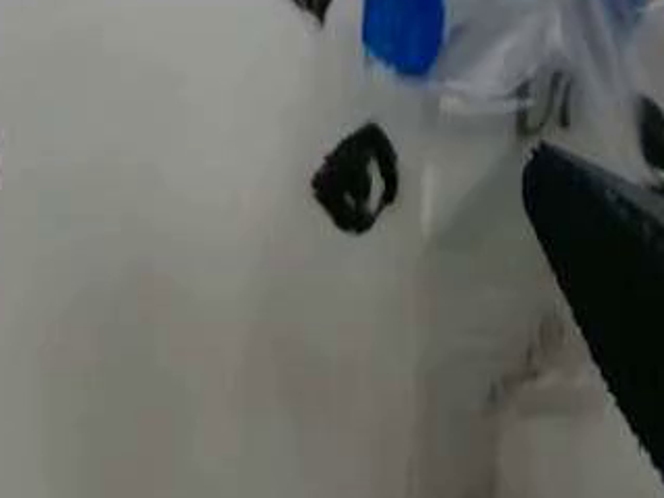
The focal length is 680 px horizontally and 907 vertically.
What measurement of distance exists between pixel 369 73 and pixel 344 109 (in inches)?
1.05

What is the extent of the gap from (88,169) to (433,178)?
25.9cm

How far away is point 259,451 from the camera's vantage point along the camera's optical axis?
0.534 meters

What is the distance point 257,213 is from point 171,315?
0.084m

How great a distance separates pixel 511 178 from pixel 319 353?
18.0cm

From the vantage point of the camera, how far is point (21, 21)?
407mm

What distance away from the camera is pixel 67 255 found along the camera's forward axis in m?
0.450

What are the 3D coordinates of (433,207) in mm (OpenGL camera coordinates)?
(75, 25, -542)

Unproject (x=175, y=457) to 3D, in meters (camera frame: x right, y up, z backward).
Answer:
(-0.118, -0.118, -0.510)

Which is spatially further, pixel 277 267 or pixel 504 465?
pixel 504 465

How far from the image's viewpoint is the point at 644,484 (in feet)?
2.205

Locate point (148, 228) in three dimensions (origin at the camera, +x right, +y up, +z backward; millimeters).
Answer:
(-130, 10, -467)

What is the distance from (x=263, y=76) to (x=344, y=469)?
0.246 metres

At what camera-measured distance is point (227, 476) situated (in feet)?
1.734

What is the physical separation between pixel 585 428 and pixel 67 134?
470mm

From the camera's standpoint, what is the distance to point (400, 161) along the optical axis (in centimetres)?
52.4

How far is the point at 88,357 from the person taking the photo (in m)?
0.470

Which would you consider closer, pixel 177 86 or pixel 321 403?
pixel 177 86

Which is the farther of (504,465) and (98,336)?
(504,465)

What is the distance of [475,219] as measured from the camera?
0.557 metres

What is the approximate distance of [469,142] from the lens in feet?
1.775
